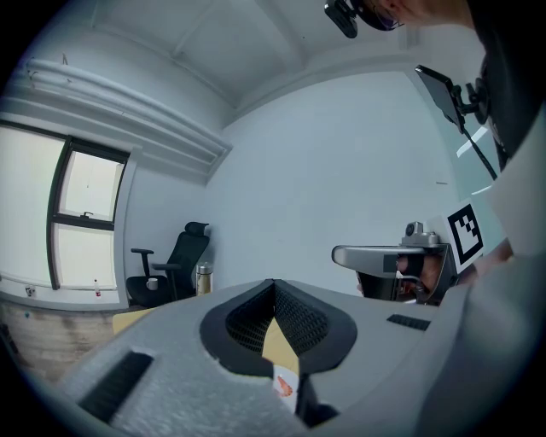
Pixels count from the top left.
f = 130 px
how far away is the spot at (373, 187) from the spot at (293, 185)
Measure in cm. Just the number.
54.0
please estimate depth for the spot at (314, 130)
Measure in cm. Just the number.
88.6
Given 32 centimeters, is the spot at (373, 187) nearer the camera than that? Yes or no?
No
